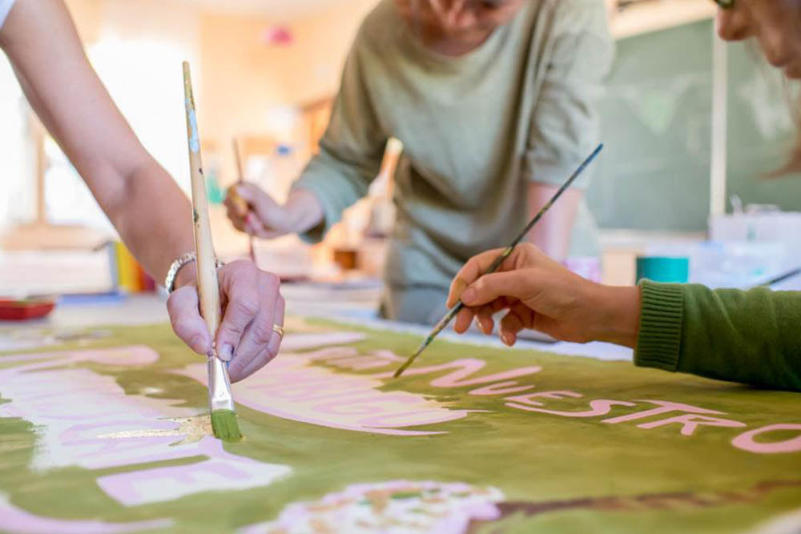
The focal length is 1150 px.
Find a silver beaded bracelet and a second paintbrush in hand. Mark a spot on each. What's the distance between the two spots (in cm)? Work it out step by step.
Silver beaded bracelet: at (179, 267), depth: about 86.8 cm
Second paintbrush in hand: at (500, 259), depth: about 95.3 cm
Offset across the image: about 25.0 cm
Depth offset = 95.3 - 86.8 = 8.5 cm
Distance = sqrt(offset across the image^2 + depth offset^2) = sqrt(25.0^2 + 8.5^2) = 26.4 cm
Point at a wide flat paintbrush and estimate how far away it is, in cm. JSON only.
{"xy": [209, 276], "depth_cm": 78.3}
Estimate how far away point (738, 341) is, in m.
0.855
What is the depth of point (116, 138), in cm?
95.2
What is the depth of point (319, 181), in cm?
138.3
